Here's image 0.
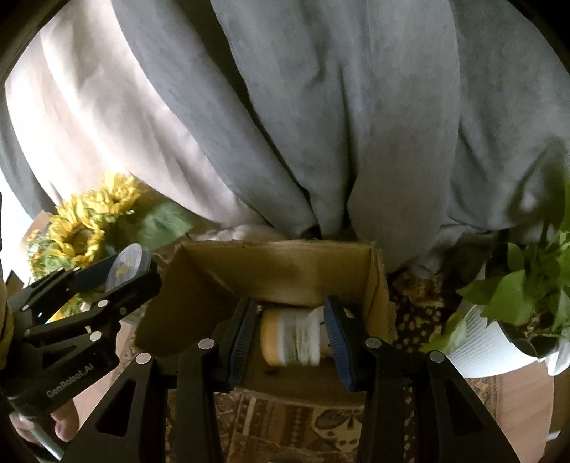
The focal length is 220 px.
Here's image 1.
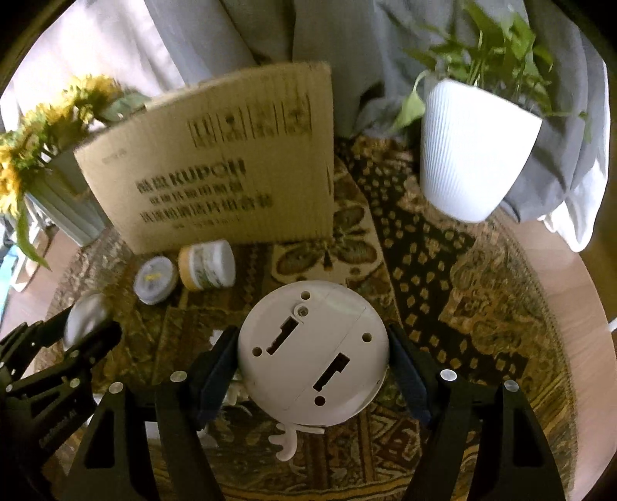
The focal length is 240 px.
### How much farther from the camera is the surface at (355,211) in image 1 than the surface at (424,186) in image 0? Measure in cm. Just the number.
9.2

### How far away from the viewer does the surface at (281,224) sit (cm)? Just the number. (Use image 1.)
20.1

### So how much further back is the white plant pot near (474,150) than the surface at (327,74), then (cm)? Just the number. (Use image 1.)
5.7

